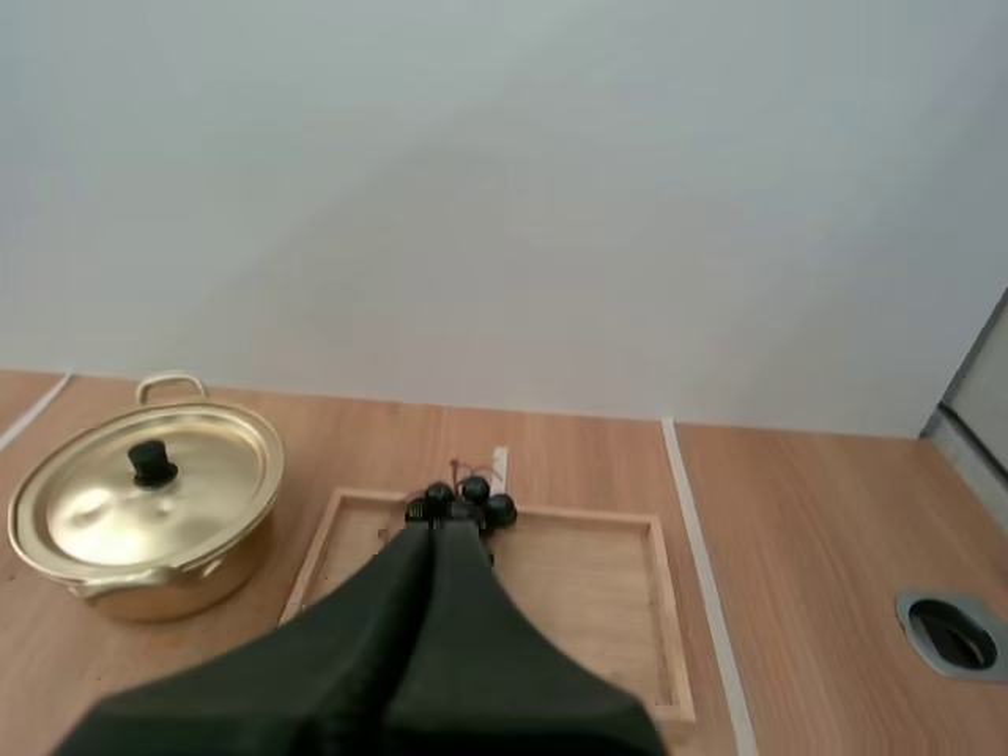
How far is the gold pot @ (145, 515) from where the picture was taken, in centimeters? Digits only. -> 39.2
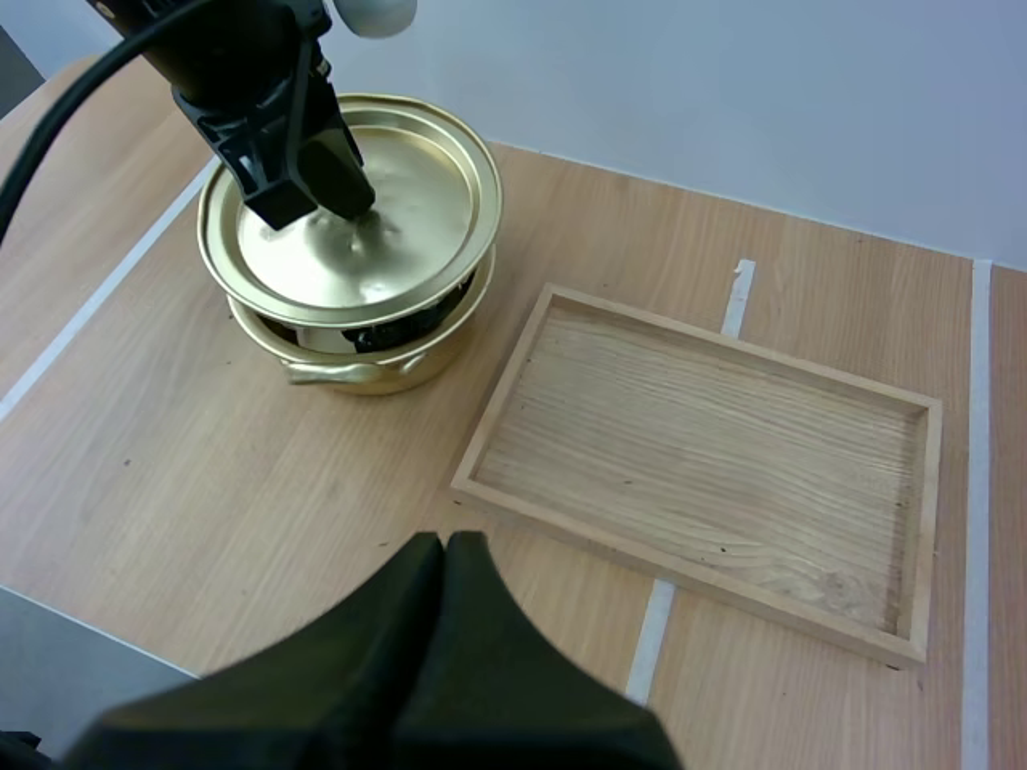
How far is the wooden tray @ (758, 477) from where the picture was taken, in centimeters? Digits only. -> 37.4
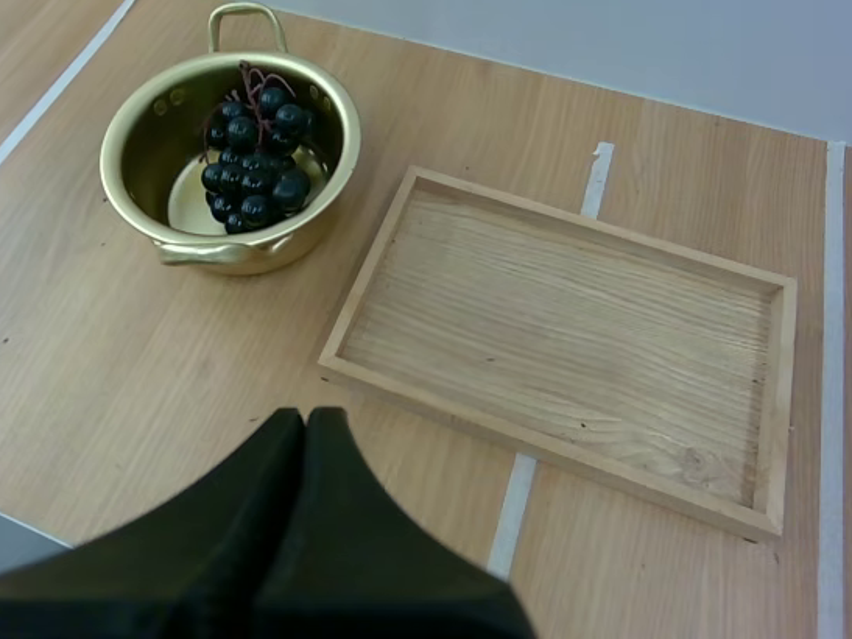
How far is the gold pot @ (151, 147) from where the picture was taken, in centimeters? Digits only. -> 42.2
